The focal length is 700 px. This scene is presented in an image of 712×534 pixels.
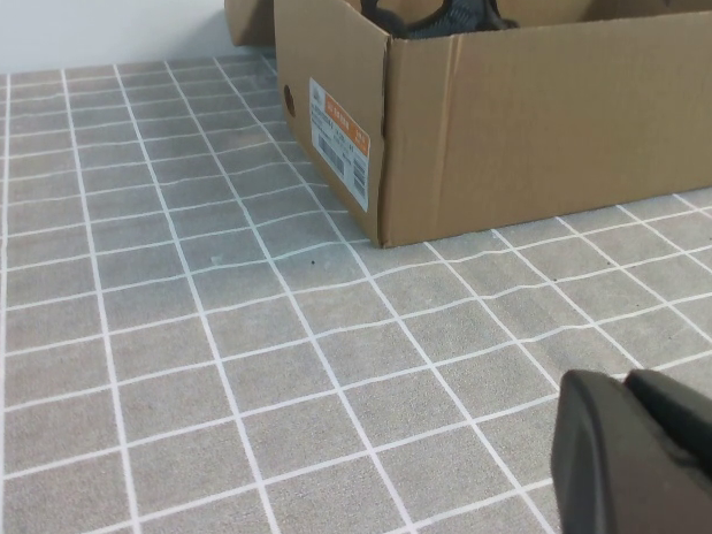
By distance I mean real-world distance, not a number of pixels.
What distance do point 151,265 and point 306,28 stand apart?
18.6 cm

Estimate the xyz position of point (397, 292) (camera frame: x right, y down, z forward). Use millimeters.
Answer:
(23, 14, 386)

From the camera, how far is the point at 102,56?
2.243 ft

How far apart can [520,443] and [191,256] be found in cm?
21.8

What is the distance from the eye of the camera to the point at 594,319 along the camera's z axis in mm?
371

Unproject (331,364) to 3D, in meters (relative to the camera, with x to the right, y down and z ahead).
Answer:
(-0.012, 0.047, 0.336)

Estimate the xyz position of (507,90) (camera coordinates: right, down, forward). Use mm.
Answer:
(82, -96, 383)

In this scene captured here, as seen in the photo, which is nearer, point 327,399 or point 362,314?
point 327,399

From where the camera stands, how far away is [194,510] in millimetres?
267

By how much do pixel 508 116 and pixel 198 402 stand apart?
8.97 inches

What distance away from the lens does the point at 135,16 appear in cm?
67.5

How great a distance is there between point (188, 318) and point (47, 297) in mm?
80

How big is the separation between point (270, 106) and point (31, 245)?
256mm

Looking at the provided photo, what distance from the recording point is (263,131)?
56.1 centimetres

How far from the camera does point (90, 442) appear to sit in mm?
294

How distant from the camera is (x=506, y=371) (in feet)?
1.100

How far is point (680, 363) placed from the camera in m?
0.344

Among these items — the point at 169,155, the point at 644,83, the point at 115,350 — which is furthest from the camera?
the point at 169,155

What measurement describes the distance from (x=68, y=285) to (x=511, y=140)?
26.1 cm

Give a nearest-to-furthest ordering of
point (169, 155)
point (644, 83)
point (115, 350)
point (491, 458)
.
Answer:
point (491, 458) < point (115, 350) < point (644, 83) < point (169, 155)

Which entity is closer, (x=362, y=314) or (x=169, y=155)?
(x=362, y=314)

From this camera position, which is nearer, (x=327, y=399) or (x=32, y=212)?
(x=327, y=399)

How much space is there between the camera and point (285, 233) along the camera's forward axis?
0.434 metres
